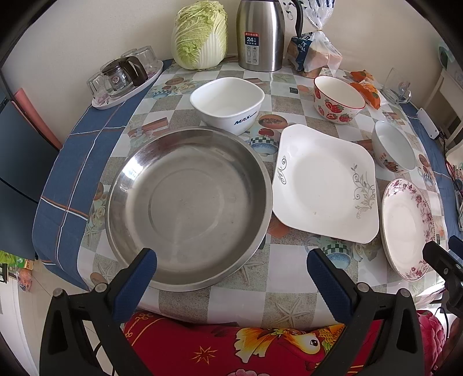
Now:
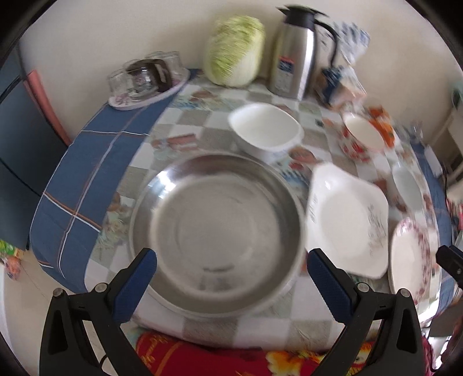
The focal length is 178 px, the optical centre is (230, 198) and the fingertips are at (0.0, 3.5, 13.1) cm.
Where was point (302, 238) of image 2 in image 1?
[268, 200]
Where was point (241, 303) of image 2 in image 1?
[212, 272]
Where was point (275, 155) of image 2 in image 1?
[240, 123]
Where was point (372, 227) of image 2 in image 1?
[357, 188]
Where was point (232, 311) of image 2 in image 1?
[203, 280]
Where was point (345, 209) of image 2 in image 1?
[323, 170]
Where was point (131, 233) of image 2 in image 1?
[108, 214]
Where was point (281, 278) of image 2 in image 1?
[249, 244]
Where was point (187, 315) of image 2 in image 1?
[161, 288]
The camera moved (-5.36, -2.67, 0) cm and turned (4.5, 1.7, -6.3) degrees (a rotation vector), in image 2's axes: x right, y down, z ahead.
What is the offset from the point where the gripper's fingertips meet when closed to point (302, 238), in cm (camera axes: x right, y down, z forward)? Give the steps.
In image 1: (268, 200)
Lens distortion: too large to triangulate
Depth: about 20.6 cm
Right of the camera: about 8.9 cm
Down from the camera: about 4.9 cm
From the fingertips = (right, down, depth) - fingertips = (8.9, 4.9, 20.6) - (0.0, 3.5, 13.1) = (8.9, 1.4, 7.5) cm
Between the fingers? no
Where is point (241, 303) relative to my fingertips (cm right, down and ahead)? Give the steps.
In image 1: (212, 272)
Lens distortion: too large to triangulate
Depth: about 18.4 cm
Right of the camera: about 1.3 cm
Down from the camera: about 12.4 cm
From the fingertips = (right, down, depth) - fingertips = (1.3, 12.4, 18.4) - (0.0, 3.5, 13.1) = (1.3, 8.9, 5.3) cm
Between the fingers? no
